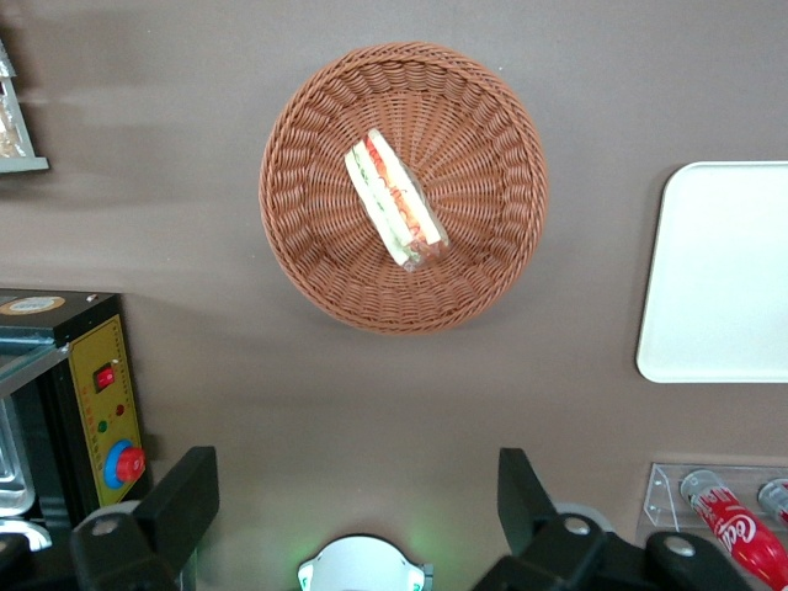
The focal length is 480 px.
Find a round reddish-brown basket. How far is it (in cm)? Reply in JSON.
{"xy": [309, 253], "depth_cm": 54.1}
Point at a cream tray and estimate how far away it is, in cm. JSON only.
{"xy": [728, 271], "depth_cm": 55.6}
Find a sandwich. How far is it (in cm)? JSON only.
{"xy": [394, 201], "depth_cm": 44.8}
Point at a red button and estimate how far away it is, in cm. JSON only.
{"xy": [132, 464], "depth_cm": 60.7}
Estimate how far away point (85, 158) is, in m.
0.540
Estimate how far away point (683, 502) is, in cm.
66.0
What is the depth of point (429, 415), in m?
0.634
